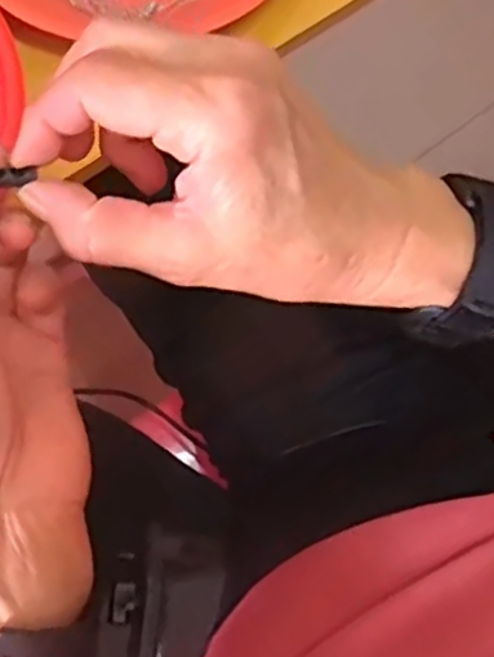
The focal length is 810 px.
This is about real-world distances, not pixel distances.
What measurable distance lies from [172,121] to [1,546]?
0.421 feet

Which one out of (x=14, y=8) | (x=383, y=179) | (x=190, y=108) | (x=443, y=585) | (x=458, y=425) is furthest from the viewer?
(x=458, y=425)

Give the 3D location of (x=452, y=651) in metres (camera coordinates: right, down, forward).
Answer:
(0.066, 0.105, 0.282)

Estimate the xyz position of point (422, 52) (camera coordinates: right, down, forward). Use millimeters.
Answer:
(242, -384, 1127)

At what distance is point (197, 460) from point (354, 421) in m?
0.100

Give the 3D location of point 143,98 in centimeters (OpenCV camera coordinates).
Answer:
(-3.0, -6.6, 22.8)

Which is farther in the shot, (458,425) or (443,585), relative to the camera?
(458,425)

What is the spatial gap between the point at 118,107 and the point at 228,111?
0.034 metres

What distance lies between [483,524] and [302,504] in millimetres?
175

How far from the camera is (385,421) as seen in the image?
1.611 feet

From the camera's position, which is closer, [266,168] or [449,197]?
[266,168]

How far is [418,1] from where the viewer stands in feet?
3.637

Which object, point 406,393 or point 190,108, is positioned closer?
point 190,108

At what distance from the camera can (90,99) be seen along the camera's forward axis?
0.765ft

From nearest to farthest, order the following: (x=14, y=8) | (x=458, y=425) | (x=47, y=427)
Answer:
1. (x=47, y=427)
2. (x=14, y=8)
3. (x=458, y=425)

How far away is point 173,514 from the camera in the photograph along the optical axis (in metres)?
0.513

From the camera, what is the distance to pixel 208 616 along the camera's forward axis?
0.865 ft

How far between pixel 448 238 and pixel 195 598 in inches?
5.58

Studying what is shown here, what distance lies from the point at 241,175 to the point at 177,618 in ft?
0.459

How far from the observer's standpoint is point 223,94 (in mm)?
223

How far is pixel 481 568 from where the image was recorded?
317 millimetres

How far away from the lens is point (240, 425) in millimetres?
517

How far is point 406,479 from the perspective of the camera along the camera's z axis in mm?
487
